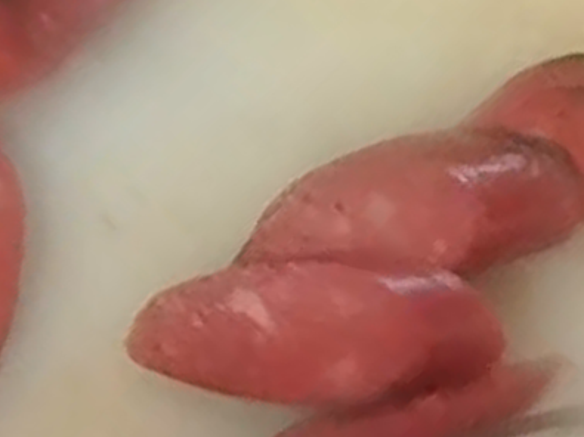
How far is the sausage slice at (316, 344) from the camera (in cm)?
33.4
